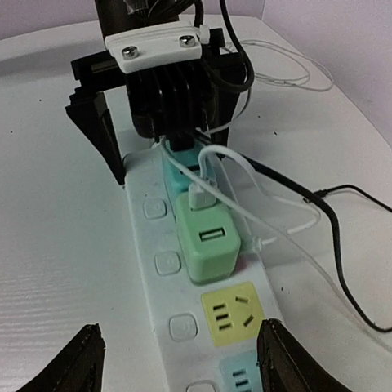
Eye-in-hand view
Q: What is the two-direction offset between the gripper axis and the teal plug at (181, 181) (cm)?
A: 0.1 centimetres right and 2.6 centimetres up should do it.
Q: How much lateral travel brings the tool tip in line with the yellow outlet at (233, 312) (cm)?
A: Probably 3.1 centimetres right.
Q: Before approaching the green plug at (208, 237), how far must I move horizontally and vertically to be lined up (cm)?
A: 1.5 centimetres right and 0.8 centimetres up, then it's aligned.
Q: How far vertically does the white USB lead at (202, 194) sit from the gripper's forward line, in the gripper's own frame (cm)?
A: Should be 2.6 centimetres up.
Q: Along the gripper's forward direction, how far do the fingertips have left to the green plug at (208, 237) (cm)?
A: Close to 5.5 centimetres.
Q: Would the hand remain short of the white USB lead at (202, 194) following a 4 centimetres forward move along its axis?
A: yes
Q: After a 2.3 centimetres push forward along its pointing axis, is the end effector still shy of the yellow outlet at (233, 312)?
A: yes
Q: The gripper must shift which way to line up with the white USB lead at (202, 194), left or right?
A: The answer is right.
